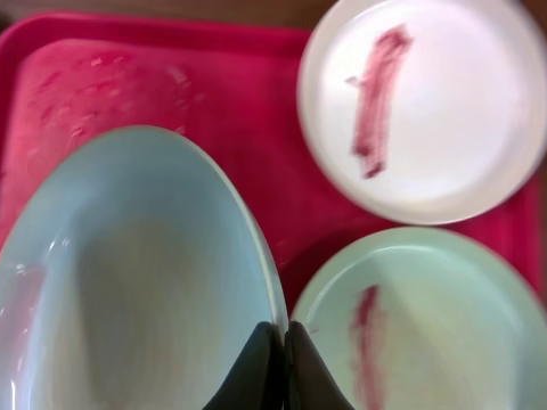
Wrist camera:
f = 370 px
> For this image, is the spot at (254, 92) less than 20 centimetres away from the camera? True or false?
false
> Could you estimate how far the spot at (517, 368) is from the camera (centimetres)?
25.9 centimetres
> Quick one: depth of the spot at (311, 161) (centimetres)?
28.3 centimetres
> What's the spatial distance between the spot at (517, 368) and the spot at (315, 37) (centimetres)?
27.9 centimetres
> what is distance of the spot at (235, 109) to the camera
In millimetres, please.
286 millimetres
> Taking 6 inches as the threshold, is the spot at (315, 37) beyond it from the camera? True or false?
true
